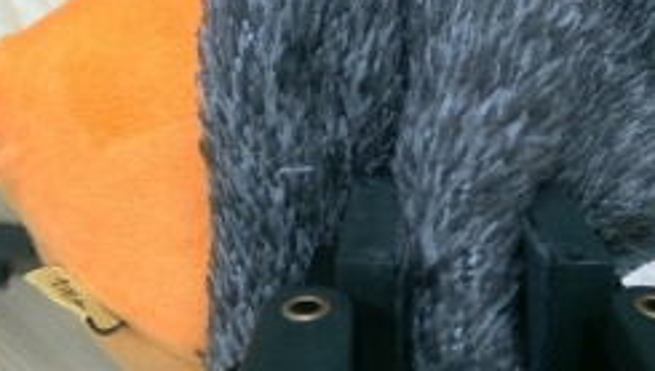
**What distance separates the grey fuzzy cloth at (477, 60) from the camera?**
roughly 8.3 centimetres

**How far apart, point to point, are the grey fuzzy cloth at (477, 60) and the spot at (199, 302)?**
roughly 7.8 centimetres

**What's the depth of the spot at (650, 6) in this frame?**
roughly 10.3 centimetres

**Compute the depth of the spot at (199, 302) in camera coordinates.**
roughly 12.7 centimetres

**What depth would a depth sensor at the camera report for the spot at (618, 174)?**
roughly 9.9 centimetres

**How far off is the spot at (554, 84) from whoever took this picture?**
roughly 8.2 centimetres

